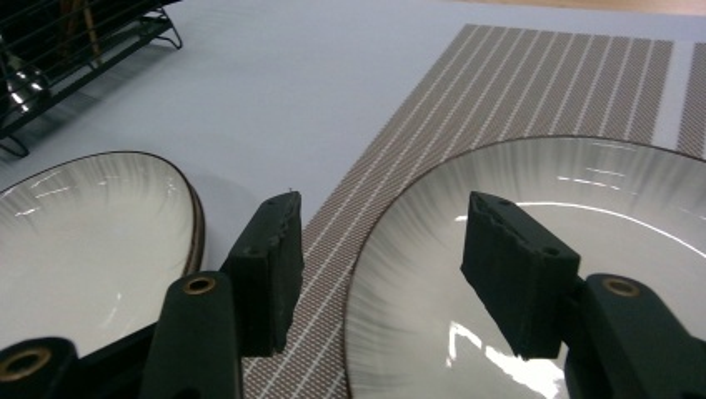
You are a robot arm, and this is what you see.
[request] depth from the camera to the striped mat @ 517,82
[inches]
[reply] 10.2
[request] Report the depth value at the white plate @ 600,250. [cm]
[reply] 16.1
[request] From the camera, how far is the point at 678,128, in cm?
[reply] 20.4
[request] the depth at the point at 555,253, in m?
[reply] 0.068
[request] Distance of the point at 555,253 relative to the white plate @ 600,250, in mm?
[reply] 120
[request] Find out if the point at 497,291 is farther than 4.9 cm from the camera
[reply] Yes.
